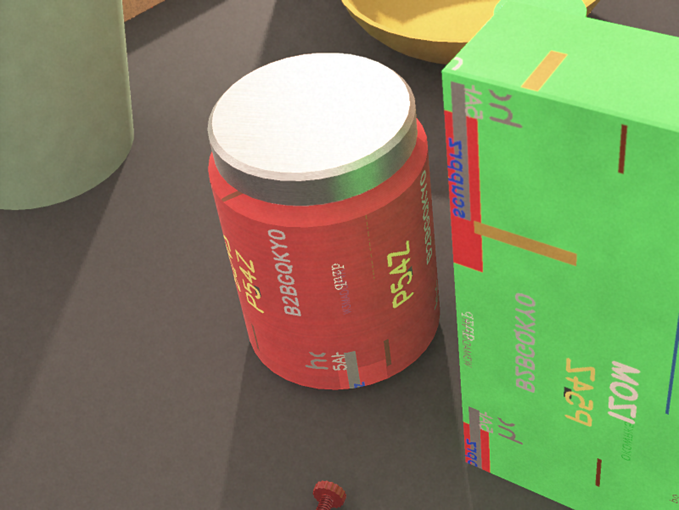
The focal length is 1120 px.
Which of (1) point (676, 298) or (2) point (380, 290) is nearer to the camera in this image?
(1) point (676, 298)

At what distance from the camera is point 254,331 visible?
1.464 feet

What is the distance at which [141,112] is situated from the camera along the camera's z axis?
1.999ft

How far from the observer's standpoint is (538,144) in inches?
11.66

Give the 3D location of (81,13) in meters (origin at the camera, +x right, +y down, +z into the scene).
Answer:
(-0.115, -0.108, 0.497)

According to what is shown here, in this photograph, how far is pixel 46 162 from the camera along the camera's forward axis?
537 mm

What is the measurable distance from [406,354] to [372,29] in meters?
0.208

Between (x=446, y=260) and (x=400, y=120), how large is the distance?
123 millimetres

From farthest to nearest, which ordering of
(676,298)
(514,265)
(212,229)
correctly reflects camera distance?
(212,229) > (514,265) > (676,298)

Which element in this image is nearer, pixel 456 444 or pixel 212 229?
pixel 456 444

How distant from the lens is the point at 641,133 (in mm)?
275

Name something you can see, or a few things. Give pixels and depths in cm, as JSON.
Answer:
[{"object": "jar", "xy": [328, 218], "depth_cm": 38.4}]

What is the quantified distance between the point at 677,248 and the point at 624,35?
0.059 metres

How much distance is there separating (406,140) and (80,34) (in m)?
0.190

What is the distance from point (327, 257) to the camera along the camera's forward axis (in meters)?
0.394

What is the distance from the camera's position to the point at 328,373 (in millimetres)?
437

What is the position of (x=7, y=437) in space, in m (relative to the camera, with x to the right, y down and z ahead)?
(-0.135, 0.074, 0.453)

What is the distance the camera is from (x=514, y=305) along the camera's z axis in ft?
1.128
